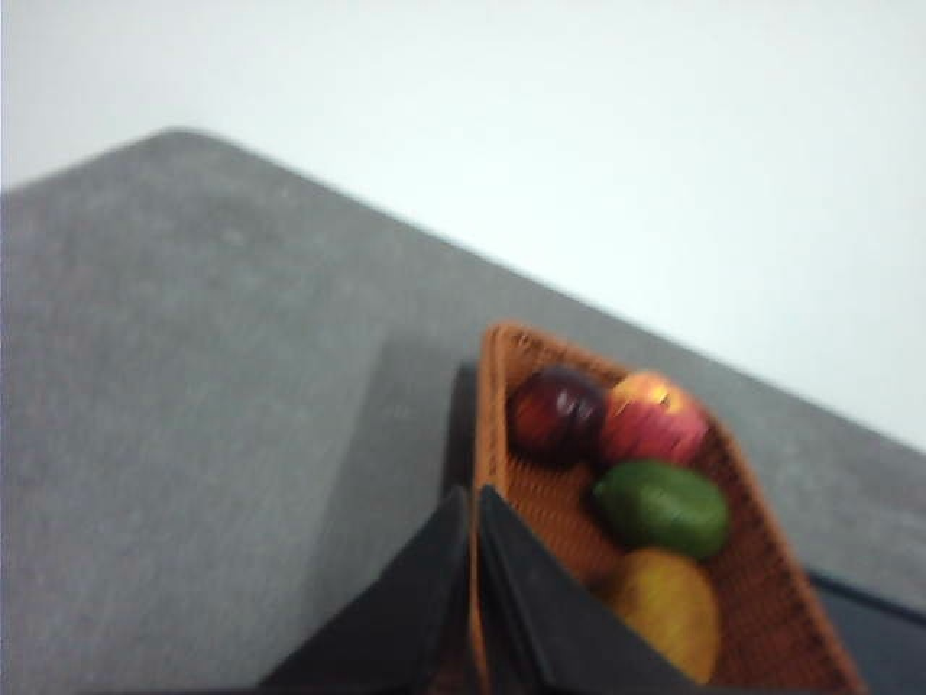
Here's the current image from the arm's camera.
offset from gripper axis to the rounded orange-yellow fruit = Right by 9 cm / down by 14 cm.
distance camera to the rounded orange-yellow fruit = 29 cm.
